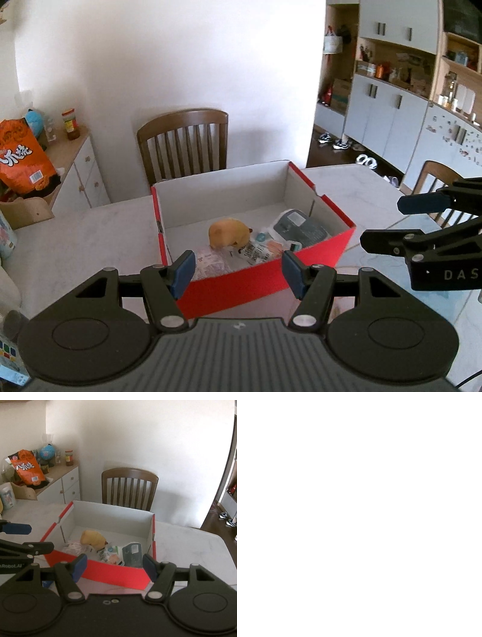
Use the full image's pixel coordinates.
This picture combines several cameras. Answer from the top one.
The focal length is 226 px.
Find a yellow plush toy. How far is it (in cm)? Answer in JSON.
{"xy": [230, 233], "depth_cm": 33.7}
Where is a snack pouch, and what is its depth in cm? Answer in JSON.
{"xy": [260, 249], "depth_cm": 37.3}
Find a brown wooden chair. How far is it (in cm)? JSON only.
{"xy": [184, 141], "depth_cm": 107.1}
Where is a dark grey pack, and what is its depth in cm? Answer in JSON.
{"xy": [299, 227], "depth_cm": 37.6}
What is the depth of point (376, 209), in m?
0.506
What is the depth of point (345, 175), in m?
0.626
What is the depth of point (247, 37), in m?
0.883
